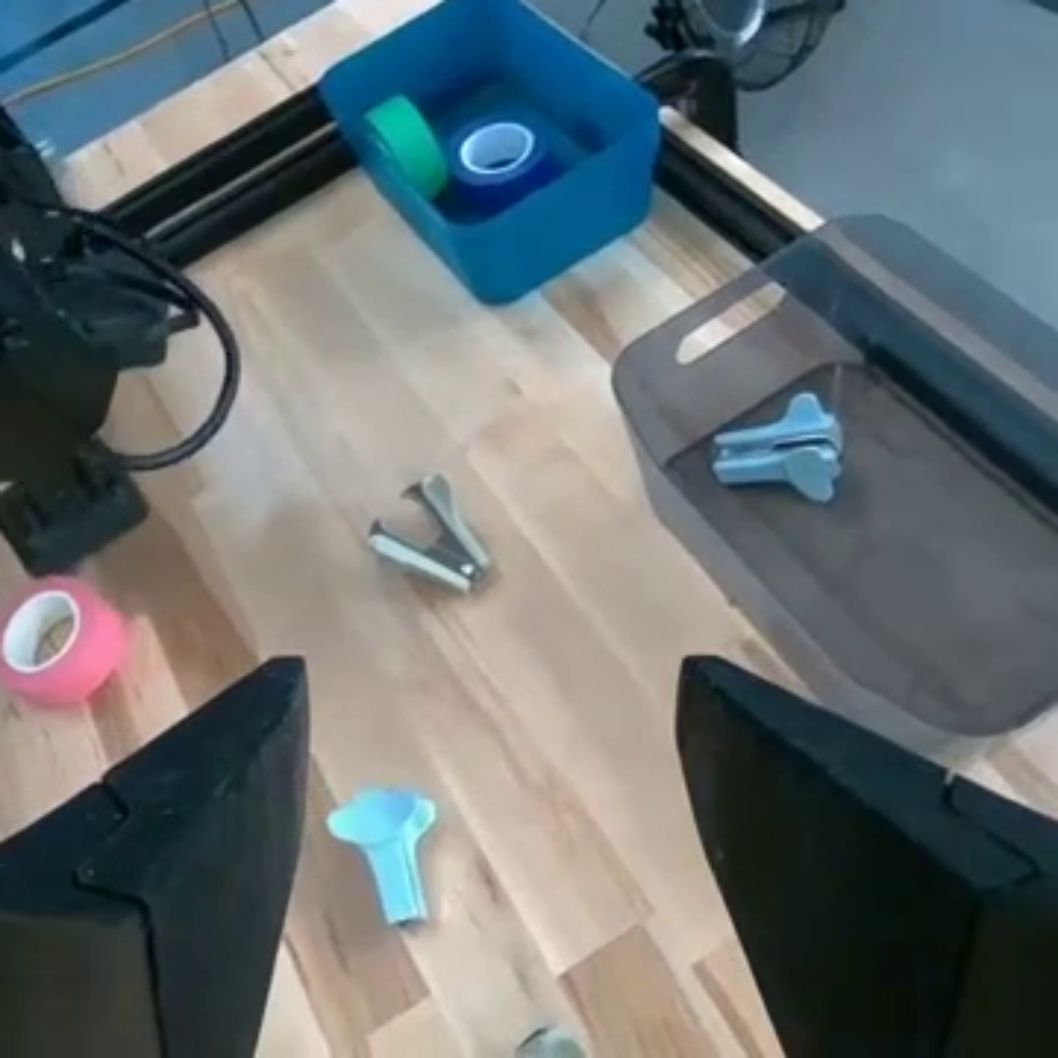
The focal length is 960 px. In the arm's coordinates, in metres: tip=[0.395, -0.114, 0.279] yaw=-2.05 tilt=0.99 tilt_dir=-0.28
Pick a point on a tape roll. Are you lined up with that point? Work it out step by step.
Tape roll: pixel (57, 636)
Where the gripper would land if lowered vertically: (682, 1028)
Gap right in the image ≈ -0.282 m
Gap up in the image ≈ 0.183 m
Image right, in the arm's axes = (cos(yaw), sin(yaw)) = (cos(-2.05), sin(-2.05)) = (-0.461, -0.887)
Image up, in the arm's axes = (-sin(yaw), cos(yaw)) = (0.887, -0.461)
Move = gap right * image right + gap up * image up = -0.282 * (-0.461, -0.887) + 0.183 * (0.887, -0.461) = (0.292, 0.166) m
Target = tip + move = (0.395, -0.114) + (0.292, 0.166) = (0.687, 0.052) m
Length of the move = sqrt(0.292^2 + 0.166^2) = 0.336 m
Lined up (within 0.02 m)? 0.336 >= 0.02, so no
